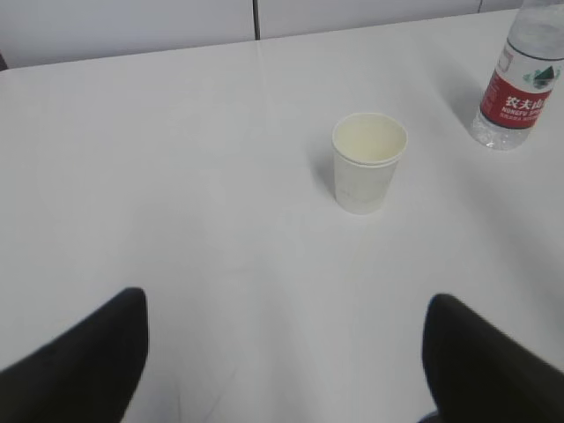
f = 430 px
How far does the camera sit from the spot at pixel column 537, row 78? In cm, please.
44.6 centimetres or so.

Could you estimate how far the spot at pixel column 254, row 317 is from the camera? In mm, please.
Depth: 372 millimetres.

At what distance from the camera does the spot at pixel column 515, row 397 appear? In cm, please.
Roughly 7.9 centimetres.

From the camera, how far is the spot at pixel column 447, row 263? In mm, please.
Around 407 millimetres.

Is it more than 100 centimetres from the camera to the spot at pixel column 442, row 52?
no

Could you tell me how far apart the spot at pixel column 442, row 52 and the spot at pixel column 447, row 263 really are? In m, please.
They're about 0.397 metres apart.

